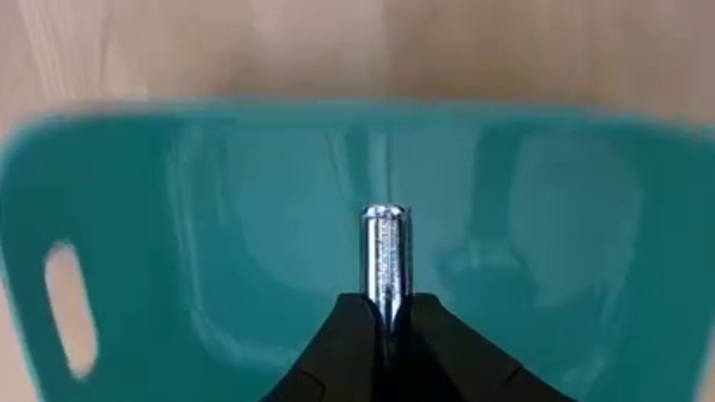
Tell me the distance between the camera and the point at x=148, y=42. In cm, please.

21.4 centimetres

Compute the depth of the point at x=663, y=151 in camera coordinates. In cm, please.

19.1 centimetres

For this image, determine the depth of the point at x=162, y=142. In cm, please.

21.7 centimetres

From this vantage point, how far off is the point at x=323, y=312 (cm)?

24.0 centimetres

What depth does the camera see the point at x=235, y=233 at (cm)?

23.5 centimetres

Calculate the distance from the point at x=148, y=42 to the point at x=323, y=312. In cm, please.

12.9 centimetres

